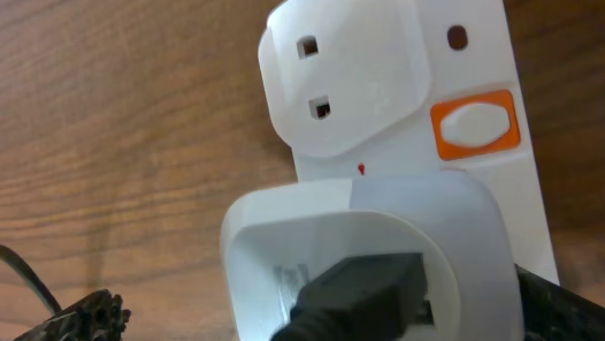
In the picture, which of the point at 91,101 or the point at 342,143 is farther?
the point at 91,101

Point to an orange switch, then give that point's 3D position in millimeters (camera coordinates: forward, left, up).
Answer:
(476, 124), at (101, -47, 12)

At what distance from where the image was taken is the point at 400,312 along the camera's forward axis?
0.056m

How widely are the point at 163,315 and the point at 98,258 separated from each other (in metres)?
0.049

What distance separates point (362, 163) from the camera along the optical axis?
4.35 inches

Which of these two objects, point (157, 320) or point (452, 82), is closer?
point (452, 82)

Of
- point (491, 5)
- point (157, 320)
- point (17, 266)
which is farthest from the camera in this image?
point (157, 320)

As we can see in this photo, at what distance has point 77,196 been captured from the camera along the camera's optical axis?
0.195 metres

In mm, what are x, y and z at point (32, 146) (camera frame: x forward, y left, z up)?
(206, 154, 13)

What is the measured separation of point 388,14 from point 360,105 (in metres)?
0.025

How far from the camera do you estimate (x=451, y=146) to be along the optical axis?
4.04 inches

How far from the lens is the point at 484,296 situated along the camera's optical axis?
0.234 feet

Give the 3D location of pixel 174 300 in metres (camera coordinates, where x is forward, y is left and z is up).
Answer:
(0.175, 0.061, -0.062)

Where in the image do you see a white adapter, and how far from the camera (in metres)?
[270,240], 0.087 metres

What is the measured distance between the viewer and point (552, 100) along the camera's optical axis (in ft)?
0.377

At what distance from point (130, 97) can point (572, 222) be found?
183mm

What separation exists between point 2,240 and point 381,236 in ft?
0.824

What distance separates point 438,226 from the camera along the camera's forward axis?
0.243 feet

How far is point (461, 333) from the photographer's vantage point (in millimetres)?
72
